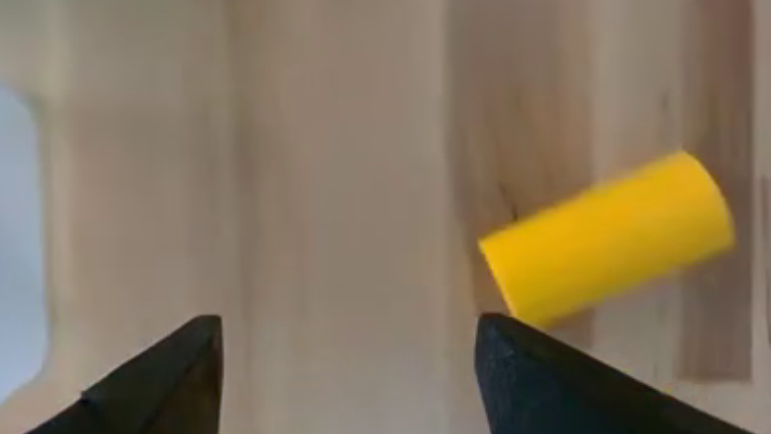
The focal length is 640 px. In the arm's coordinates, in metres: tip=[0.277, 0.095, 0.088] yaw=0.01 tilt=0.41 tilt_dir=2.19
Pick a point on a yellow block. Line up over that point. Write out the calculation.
Yellow block: at (645, 222)
Going straight down, the gripper lands at: (408, 290)
Gap right in the image: about 0.063 m
Gap up in the image: about 0.021 m
Image right, in the arm's axes = (cos(yaw), sin(yaw)) = (cos(0.01), sin(0.01)) = (1.000, 0.010)
Image up, in the arm's axes = (-sin(yaw), cos(yaw)) = (-0.010, 1.000)
Move = gap right * image right + gap up * image up = 0.063 * (1.000, 0.010) + 0.021 * (-0.010, 1.000) = (0.063, 0.022) m
Goal = tip + move = (0.277, 0.095) + (0.063, 0.022) = (0.340, 0.117) m
Distance to move = sqrt(0.063^2 + 0.022^2) = 0.067 m
Already lined up (within 0.02 m)? 0.067 >= 0.02, so no
